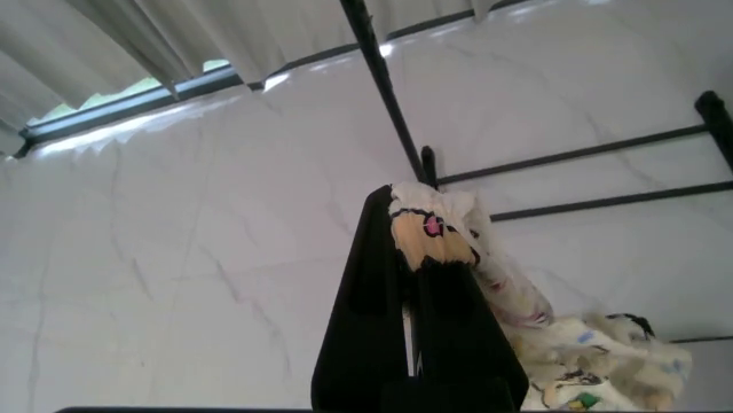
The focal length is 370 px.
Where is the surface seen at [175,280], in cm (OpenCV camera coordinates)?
(-63.2, 24.0, 122.7)

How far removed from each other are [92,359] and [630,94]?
1.796 m

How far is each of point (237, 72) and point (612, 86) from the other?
1.331m

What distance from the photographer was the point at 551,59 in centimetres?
119.3

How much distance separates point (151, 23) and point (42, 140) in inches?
42.11

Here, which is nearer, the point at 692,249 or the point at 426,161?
the point at 692,249

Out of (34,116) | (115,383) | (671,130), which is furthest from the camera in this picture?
(34,116)

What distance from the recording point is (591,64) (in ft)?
3.723

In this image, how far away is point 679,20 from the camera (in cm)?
111.4

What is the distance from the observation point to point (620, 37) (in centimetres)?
115.0

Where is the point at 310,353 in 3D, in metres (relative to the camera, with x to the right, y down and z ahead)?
(-0.141, 0.375, 0.955)

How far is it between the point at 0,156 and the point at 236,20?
164.3 cm

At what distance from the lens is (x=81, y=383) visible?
1106 mm

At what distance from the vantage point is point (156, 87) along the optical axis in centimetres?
172.2

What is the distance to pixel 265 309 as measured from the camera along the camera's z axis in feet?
3.504

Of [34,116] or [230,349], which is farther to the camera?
[34,116]

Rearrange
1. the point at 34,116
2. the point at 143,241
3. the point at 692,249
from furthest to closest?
the point at 34,116 → the point at 143,241 → the point at 692,249

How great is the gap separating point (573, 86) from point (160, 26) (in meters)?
1.470

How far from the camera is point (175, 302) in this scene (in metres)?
1.180

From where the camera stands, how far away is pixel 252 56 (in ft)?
4.920

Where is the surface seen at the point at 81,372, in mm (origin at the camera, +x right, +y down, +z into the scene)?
(-875, 505, 1131)

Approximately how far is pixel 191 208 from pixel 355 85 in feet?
2.527
